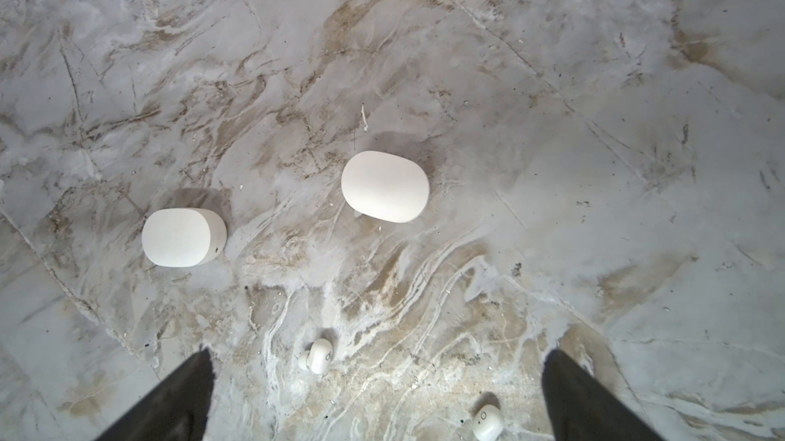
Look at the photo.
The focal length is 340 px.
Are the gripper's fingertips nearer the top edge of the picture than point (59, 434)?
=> yes
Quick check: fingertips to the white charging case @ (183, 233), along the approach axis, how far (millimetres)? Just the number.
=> 143
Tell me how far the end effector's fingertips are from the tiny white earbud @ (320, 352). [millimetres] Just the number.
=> 158
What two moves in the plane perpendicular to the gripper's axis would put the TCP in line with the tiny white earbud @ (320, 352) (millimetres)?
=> left by 37; down by 120
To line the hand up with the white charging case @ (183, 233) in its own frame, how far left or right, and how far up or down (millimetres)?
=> left by 140; down by 59
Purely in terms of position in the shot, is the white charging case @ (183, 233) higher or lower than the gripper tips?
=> higher
